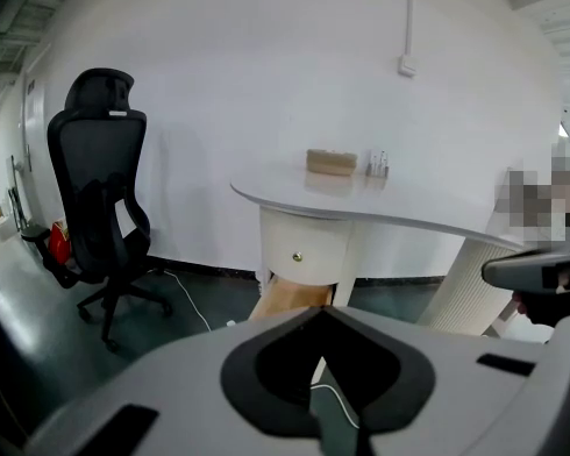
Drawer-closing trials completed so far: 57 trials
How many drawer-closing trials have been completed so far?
A total of 57 trials have been completed so far.
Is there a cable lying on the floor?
Yes, a white cable is lying on the floor.
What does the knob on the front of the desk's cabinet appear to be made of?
The knob appears to be made of a shiny, gold-coloured metal.
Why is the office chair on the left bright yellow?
The office chair on the left is not yellow; it is black.
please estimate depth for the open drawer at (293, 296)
665 mm
